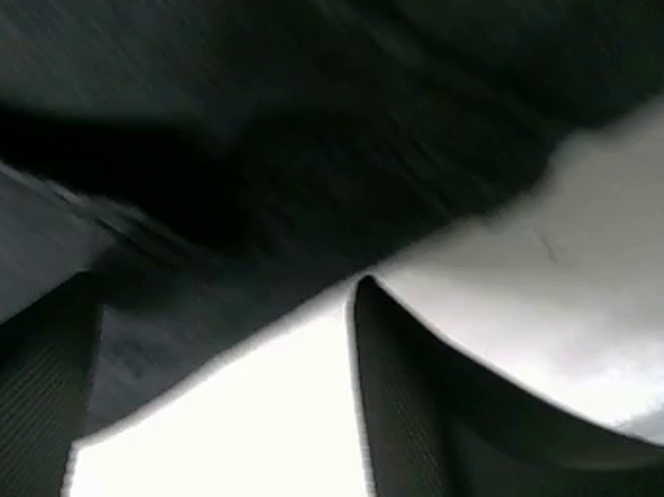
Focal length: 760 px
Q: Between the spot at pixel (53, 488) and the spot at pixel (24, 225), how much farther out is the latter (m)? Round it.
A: 0.03 metres behind.
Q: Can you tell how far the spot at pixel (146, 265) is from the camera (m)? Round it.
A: The camera is 0.14 metres from the spot at pixel (146, 265).
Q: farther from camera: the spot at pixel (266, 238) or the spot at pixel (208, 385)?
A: My answer is the spot at pixel (208, 385).
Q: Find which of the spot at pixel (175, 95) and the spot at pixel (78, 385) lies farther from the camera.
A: The spot at pixel (78, 385), I'd say.
